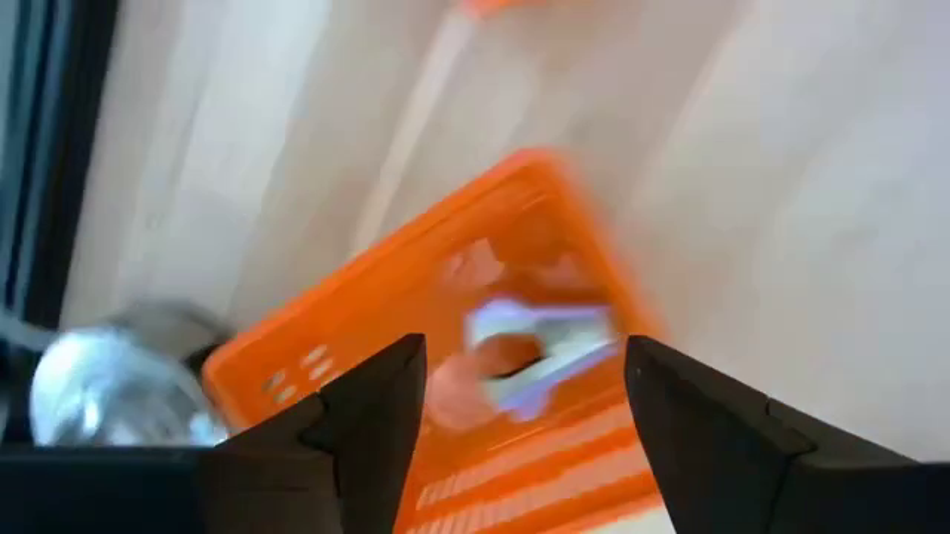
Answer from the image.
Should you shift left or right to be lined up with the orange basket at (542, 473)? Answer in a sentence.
That's right.
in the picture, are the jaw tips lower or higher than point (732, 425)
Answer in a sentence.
The jaw tips are higher in the picture.
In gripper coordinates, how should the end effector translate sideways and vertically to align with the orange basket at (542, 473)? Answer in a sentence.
Move 1.4 cm right and 8.1 cm down.
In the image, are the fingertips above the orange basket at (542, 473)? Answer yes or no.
Yes.
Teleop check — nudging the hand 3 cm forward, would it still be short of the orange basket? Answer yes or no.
Yes.
